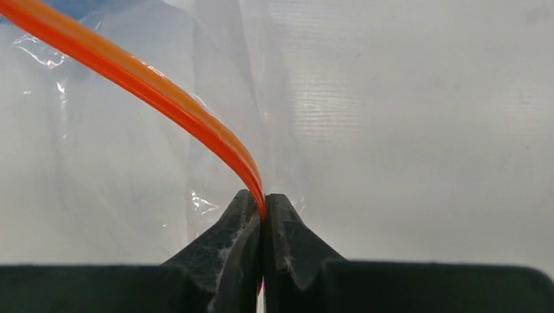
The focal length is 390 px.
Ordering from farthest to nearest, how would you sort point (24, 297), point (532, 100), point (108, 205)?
point (108, 205) > point (532, 100) > point (24, 297)

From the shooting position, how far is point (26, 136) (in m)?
0.405

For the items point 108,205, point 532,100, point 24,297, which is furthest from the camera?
point 108,205

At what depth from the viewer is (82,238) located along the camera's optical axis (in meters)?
0.400

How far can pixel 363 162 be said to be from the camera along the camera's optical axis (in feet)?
1.224

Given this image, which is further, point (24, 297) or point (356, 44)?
point (356, 44)

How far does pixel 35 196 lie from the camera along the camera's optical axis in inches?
15.91

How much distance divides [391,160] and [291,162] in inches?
3.70

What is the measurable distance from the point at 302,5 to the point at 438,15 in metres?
0.128

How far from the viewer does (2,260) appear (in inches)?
16.06

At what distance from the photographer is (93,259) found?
1.307ft

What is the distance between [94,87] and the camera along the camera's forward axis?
1.304ft

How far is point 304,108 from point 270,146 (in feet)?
0.160

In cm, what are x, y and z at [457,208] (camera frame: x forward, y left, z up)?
(36.5, -16.7, -4.8)

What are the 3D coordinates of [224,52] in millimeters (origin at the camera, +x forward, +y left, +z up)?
(383, 51, 102)

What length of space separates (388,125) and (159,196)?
0.763ft

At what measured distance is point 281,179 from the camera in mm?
380

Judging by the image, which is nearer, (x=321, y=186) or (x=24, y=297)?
(x=24, y=297)

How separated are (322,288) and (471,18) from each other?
39.2 centimetres

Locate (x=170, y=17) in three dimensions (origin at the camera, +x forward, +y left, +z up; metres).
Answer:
(0.387, 0.106, 0.138)

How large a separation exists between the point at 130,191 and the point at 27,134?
12.9 cm

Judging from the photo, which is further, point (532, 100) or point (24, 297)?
point (532, 100)

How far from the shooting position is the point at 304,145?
1.241 feet
